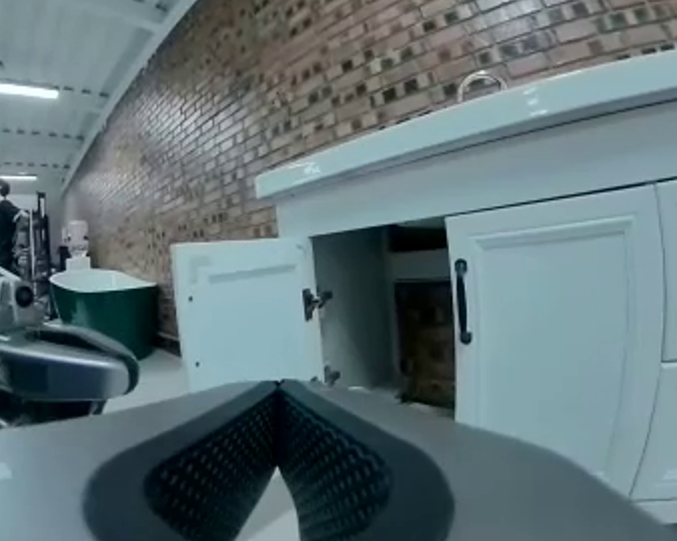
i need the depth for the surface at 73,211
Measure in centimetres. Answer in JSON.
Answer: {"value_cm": 315.2}
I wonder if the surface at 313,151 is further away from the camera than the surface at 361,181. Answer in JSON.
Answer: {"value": true}
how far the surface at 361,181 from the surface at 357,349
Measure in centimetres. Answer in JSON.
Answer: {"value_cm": 45.6}
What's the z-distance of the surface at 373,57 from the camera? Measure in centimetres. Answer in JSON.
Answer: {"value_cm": 87.9}
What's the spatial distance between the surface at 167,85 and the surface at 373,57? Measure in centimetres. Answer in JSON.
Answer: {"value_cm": 162.0}
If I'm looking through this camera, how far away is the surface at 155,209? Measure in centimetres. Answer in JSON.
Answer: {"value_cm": 189.9}
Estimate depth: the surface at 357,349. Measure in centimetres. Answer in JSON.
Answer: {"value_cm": 79.0}
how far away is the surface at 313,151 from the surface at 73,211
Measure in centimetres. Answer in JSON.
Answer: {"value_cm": 413.0}
